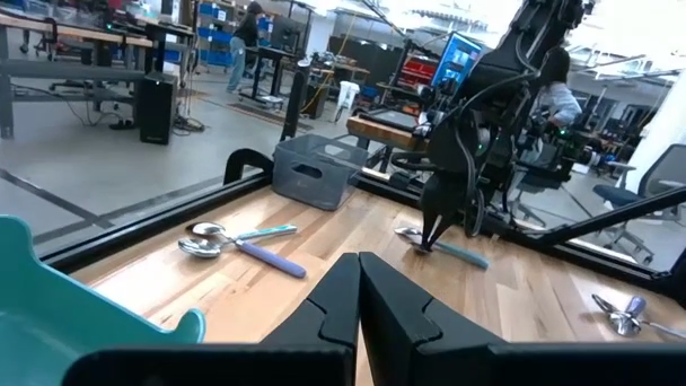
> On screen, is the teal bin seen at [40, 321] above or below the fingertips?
Below.
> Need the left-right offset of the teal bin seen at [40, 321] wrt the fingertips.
Left 0.228 meters.
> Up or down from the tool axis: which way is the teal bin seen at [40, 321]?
Down.
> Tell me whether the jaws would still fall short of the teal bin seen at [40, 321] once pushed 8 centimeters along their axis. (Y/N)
Y.
